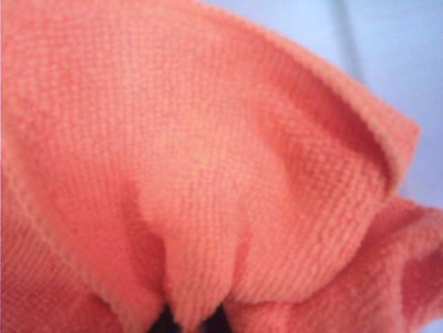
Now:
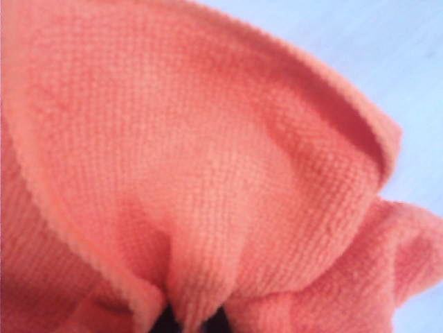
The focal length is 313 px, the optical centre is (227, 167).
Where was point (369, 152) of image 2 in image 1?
moved
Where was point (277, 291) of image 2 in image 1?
moved
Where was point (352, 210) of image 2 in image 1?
moved
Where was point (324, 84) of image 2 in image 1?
moved
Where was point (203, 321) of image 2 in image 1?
moved
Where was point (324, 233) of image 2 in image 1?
moved
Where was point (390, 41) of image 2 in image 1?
out of view
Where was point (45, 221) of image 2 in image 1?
moved
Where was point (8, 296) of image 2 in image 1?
out of view
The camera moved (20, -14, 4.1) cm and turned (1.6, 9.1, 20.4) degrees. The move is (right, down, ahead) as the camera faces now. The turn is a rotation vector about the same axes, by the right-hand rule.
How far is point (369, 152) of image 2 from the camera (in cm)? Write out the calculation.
Match in image 1: it moved, so can't triangulate
Estimated depth ≈ 9.6 cm
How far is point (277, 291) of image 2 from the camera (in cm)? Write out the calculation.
Match in image 1: it moved, so can't triangulate
Estimated depth ≈ 9.1 cm
